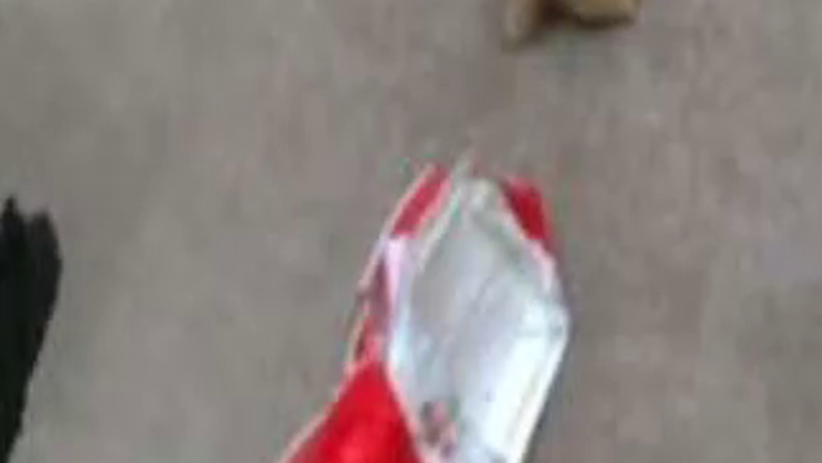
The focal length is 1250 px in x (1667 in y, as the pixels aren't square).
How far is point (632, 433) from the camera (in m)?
0.49
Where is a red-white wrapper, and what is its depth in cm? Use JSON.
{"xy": [464, 326], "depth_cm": 48.8}
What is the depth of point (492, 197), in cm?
50.5
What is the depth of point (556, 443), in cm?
49.9
